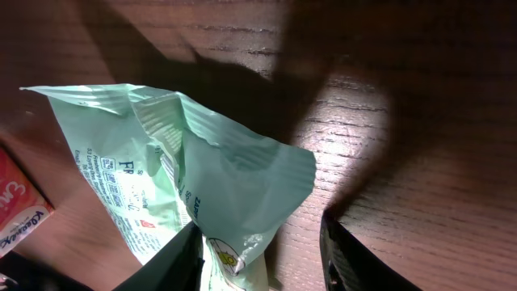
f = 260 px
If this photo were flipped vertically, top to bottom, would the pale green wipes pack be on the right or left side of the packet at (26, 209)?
right
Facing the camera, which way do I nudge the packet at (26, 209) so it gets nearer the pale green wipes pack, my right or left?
left
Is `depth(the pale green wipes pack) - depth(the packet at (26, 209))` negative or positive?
negative
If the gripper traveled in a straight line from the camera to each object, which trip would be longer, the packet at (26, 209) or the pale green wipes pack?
the packet
